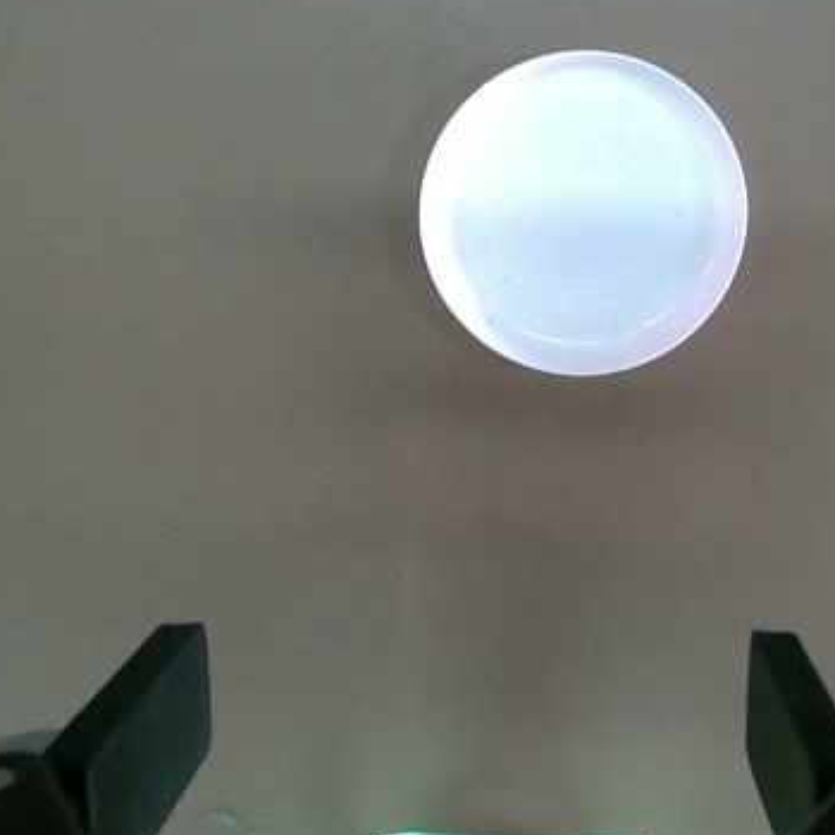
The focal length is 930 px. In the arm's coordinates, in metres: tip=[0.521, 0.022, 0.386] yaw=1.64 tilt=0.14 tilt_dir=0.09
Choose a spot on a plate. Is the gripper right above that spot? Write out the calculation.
Plate: at (580, 192)
Where the gripper would land: (519, 253)
Error right in the image ~ 0.036 m
Error up in the image ~ 0.036 m
Image right, in the arm's axes = (cos(yaw), sin(yaw)) = (cos(1.64), sin(1.64)) = (-0.069, 0.998)
Image up, in the arm's axes = (-sin(yaw), cos(yaw)) = (-0.998, -0.069)
Move = error right * image right + error up * image up = 0.036 * (-0.069, 0.998) + 0.036 * (-0.998, -0.069) = (-0.038, 0.033) m
Goal = tip + move = (0.521, 0.022) + (-0.038, 0.033) = (0.483, 0.055) m
Length of the move = sqrt((-0.038)**2 + 0.033**2) = 0.050 m
Lined up (within 0.02 m)? 0.050 >= 0.02, so no
